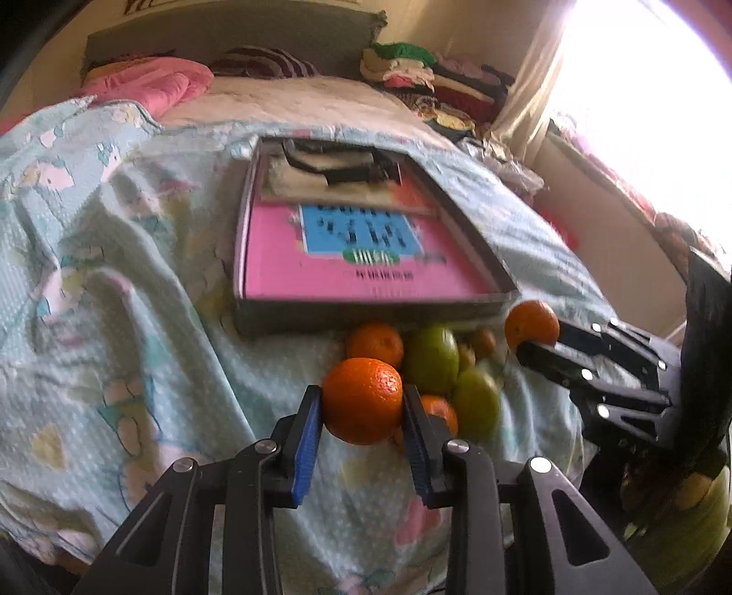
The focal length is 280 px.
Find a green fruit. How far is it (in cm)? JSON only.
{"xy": [430, 364], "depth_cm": 17.6}
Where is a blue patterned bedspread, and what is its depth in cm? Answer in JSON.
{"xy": [128, 370], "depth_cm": 13.0}
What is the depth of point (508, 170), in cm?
117.9
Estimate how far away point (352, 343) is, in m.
0.179
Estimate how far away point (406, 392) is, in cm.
11.2
